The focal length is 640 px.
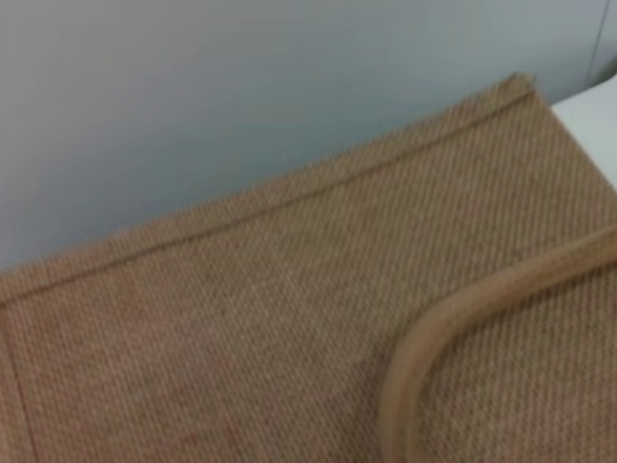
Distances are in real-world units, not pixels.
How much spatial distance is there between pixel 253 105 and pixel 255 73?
0.017 meters

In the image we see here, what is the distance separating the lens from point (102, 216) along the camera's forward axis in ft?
1.027

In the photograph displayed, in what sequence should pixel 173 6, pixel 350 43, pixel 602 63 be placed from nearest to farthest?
pixel 173 6
pixel 350 43
pixel 602 63

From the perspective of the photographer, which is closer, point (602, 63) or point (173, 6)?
point (173, 6)

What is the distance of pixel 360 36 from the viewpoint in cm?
32.2

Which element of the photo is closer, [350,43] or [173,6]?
[173,6]

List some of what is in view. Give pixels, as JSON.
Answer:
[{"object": "handle strap", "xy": [424, 344]}]

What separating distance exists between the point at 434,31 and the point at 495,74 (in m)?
0.066

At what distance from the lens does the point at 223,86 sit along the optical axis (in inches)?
11.84

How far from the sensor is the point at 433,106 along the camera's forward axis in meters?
0.381

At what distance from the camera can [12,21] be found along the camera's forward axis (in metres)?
0.239

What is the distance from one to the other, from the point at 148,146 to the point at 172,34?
0.055 metres

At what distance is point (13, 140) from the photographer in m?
0.268

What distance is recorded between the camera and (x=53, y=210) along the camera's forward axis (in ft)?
0.976

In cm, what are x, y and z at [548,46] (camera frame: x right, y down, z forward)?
(14.7, -11.4, 40.2)

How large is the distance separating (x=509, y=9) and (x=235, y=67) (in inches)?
6.61

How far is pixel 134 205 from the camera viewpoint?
0.319 metres

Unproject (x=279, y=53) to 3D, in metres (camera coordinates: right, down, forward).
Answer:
(-0.014, -0.084, 0.304)
